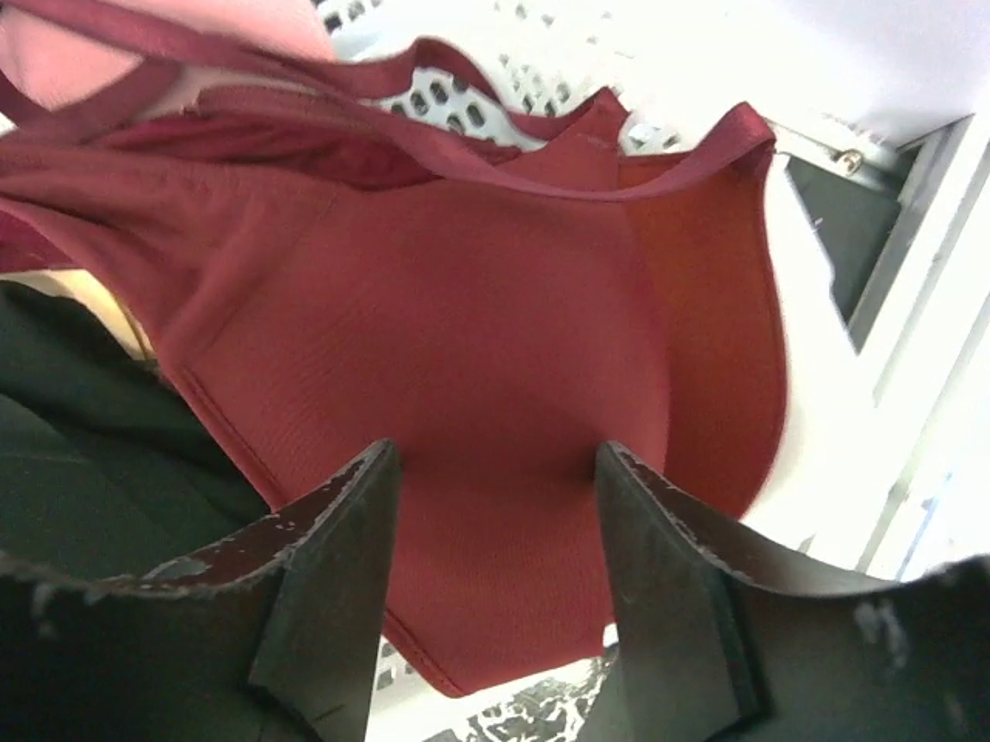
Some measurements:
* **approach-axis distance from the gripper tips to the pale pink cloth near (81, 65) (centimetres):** 12.4
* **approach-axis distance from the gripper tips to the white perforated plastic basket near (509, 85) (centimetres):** 16.2
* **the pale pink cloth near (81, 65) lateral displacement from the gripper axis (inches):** left: 5.3
